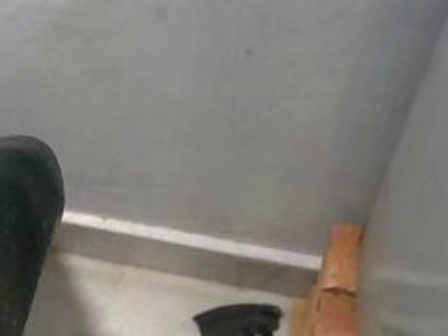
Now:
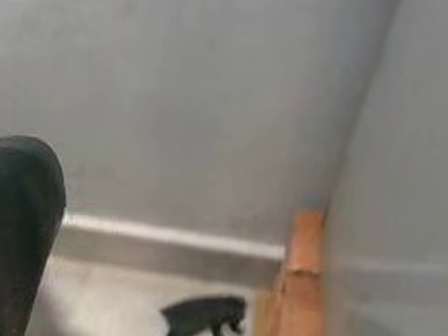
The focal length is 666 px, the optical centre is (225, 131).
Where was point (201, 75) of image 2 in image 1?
[236, 85]
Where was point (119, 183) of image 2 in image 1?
[153, 189]
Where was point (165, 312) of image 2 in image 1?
[198, 319]
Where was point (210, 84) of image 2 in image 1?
[246, 93]
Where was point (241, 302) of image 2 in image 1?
[277, 312]
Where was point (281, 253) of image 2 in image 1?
[317, 264]
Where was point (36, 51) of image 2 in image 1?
[68, 57]
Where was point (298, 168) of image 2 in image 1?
[337, 180]
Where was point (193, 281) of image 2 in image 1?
[227, 288]
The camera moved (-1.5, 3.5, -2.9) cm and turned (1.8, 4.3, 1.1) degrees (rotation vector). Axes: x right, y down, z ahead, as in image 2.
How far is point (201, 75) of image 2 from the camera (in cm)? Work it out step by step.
In image 1: (236, 85)
Lens distortion: small
Without the rotation = (236, 85) rotated by (-1.8, -4.3, -1.1) degrees = (185, 106)
Disparity in y = 106 - 75 = 31 px
Pixels from centre = 106 - 131 = -25 px
Depth = (focal length × move down - pixels from centre × move ahead) / disparity = (666 × 3.5 - (-25) × (-2.9)) / 31 = (2331 - 72.5) / 31 = 2258.5 / 31 = 72.9 cm
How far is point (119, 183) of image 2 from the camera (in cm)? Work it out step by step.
In image 1: (153, 189)
Lens distortion: small
Without the rotation = (153, 189) rotated by (-1.8, -4.3, -1.1) degrees = (103, 213)
Disparity in y = 213 - 183 = 30 px
Pixels from centre = 213 - 131 = 82 px
Depth = (focal length × move down - pixels from centre × move ahead) / disparity = (666 × 3.5 - 82 × (-2.9)) / 30 = (2331 - (-237.8)) / 30 = 2568.8 / 30 = 85.6 cm
